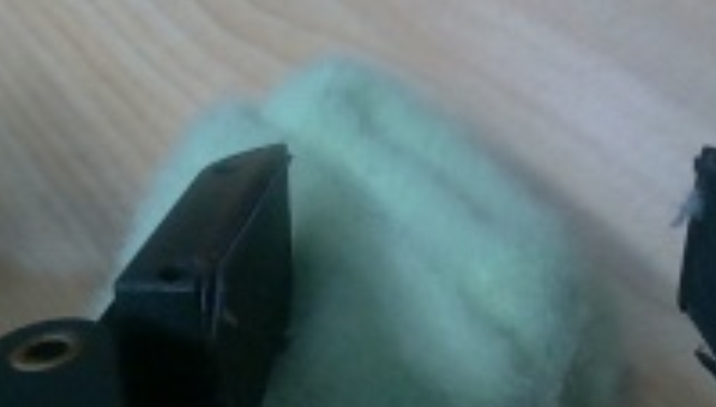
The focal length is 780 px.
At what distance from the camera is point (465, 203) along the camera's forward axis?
3.88 inches

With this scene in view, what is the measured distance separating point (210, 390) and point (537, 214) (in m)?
0.049

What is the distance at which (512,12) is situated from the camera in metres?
0.166

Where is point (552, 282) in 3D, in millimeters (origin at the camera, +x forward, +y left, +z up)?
(90, -23, -9)

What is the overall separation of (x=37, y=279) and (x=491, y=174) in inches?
4.42

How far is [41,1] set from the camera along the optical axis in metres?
0.215

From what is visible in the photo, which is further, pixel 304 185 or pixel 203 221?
pixel 304 185

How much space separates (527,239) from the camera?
3.71 inches

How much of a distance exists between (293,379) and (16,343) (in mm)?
32

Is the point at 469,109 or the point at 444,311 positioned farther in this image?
the point at 469,109

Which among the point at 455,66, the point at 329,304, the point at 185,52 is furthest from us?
the point at 185,52

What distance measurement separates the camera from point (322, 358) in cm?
9.1

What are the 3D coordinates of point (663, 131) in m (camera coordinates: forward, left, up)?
(0.144, -0.058, 0.014)

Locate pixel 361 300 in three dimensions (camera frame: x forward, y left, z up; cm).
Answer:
(9.4, -0.1, -1.2)

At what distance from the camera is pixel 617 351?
130mm

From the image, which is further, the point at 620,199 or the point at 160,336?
the point at 620,199

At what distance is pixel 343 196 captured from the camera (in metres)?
0.105

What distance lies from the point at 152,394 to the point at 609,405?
82 mm

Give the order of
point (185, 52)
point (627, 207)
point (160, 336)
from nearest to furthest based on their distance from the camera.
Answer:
1. point (160, 336)
2. point (627, 207)
3. point (185, 52)

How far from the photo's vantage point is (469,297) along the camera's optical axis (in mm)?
91

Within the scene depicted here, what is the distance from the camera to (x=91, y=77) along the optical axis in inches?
7.74

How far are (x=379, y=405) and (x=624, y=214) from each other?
73mm
